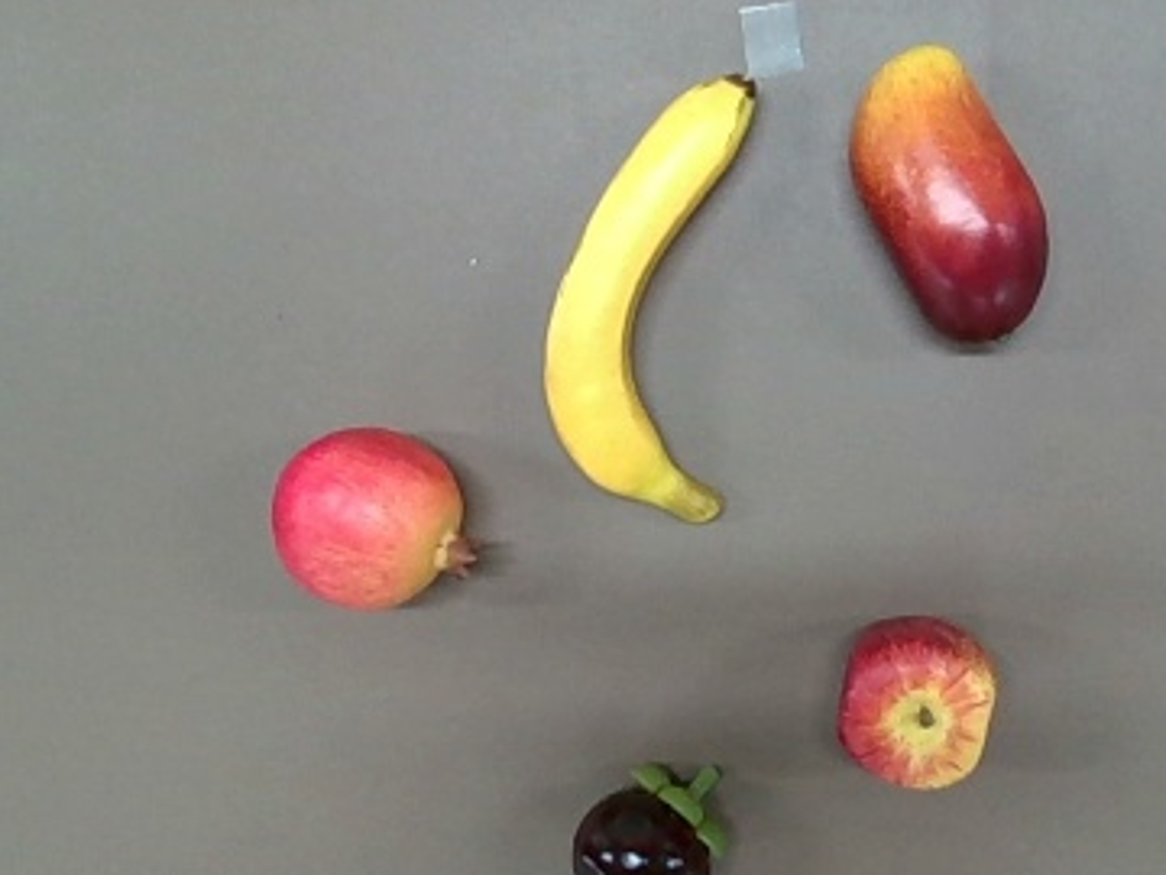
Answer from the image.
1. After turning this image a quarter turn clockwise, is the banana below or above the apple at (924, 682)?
above
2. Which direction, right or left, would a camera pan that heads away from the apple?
left
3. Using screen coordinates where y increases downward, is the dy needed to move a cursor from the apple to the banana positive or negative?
negative
